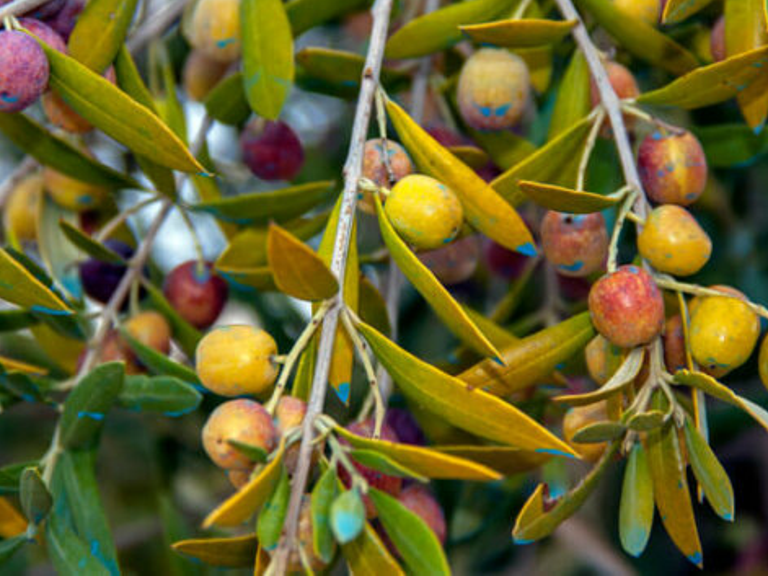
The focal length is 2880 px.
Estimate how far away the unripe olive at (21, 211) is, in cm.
89.4
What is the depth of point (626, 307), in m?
0.730
